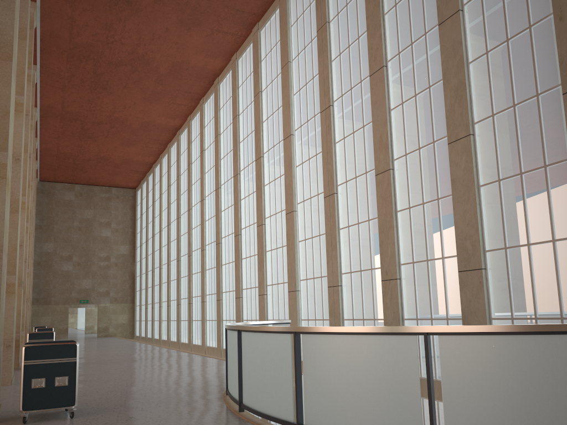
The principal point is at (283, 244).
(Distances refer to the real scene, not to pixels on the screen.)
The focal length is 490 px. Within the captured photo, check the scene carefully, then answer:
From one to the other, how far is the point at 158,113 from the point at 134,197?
23.4 m

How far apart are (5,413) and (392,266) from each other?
10979 millimetres

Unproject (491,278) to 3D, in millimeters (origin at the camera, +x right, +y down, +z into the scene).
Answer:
(5159, 829, 12125)

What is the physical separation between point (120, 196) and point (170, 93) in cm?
2703

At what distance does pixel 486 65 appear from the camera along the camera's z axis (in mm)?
12489

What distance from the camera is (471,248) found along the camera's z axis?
494 inches

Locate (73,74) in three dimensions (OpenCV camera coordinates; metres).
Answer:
(-13.22, -10.74, 30.90)

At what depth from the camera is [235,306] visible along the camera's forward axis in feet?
91.8

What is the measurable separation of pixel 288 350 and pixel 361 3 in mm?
14285

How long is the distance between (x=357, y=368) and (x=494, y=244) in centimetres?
675

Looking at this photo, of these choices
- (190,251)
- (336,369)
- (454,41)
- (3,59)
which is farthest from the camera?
(190,251)

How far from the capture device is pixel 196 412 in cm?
1022

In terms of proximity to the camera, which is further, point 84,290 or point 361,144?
point 84,290

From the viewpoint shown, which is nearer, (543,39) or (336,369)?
(336,369)

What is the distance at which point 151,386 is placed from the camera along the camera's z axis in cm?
1430

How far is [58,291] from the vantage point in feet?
176

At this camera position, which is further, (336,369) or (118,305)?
(118,305)

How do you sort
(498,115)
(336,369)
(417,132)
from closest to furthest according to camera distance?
(336,369), (498,115), (417,132)

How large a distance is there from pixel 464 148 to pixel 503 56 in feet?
7.73

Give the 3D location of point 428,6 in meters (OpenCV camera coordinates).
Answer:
(4.30, -7.03, 14.49)

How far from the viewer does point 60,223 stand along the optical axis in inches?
2148

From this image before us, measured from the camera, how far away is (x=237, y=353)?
10.2 m

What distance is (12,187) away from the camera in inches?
645
